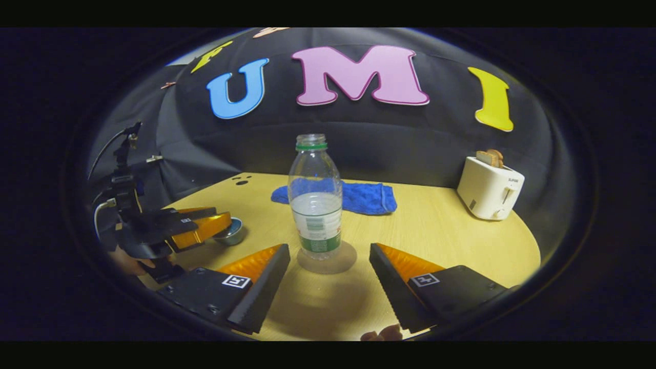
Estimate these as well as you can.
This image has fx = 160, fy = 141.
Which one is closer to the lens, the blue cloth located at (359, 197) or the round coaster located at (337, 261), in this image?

The round coaster.

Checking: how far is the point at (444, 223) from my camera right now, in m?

0.287 metres.

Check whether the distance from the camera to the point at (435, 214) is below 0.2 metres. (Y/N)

N.

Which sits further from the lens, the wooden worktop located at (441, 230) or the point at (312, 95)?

The point at (312, 95).

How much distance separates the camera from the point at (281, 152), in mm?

572 millimetres.

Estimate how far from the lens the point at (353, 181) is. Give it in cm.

57.3 centimetres.

